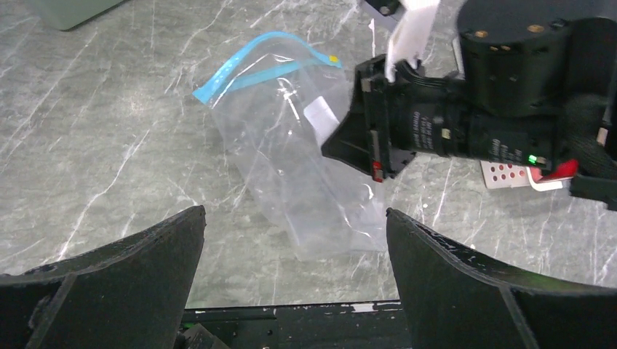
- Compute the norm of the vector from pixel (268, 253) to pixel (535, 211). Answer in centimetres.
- 48.2 centimeters
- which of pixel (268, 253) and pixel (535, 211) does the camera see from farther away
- pixel (535, 211)
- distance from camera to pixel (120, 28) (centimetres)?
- 37.6 centimeters
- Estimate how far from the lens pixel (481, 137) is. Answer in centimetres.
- 21.2 centimeters
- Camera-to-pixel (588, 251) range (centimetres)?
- 57.7 centimeters
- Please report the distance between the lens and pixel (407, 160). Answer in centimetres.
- 28.3 centimeters
